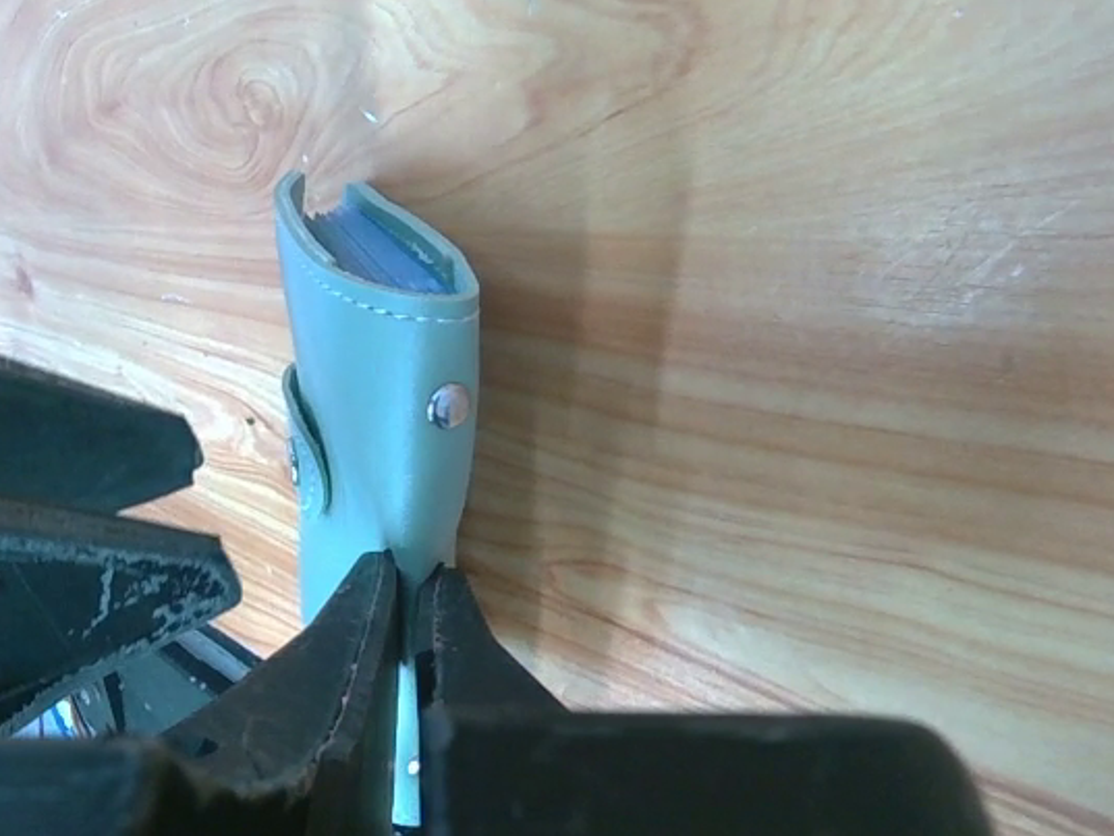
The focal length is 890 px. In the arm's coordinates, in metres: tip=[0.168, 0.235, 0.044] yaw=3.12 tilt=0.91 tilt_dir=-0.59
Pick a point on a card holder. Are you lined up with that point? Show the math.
Card holder: at (384, 370)
Spot straight below the gripper: (546, 514)
Gap right in the picture ≈ 0.003 m
Gap up in the picture ≈ 0.039 m
Picture right, in the arm's axes = (cos(yaw), sin(yaw)) = (cos(3.12), sin(3.12)) = (-1.000, 0.022)
Picture up, in the arm's axes = (-sin(yaw), cos(yaw)) = (-0.022, -1.000)
Move = gap right × picture right + gap up × picture up = 0.003 × (-1.000, 0.022) + 0.039 × (-0.022, -1.000) = (-0.004, -0.039) m
Target = tip + move = (0.168, 0.235) + (-0.004, -0.039) = (0.164, 0.196) m
Length of the move = √((-0.004)² + (-0.039)²) = 0.039 m
Lined up (within 0.02 m)? 0.039 ≥ 0.02, so no
